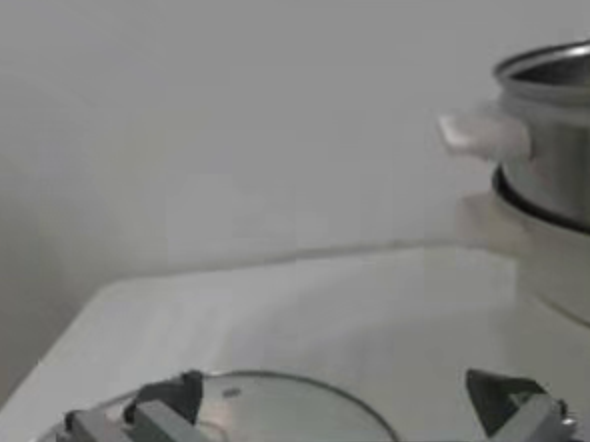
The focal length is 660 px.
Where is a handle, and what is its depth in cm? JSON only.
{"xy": [485, 133], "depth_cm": 37.0}
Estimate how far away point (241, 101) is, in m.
0.700
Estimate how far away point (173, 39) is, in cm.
68.3
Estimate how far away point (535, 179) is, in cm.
36.2
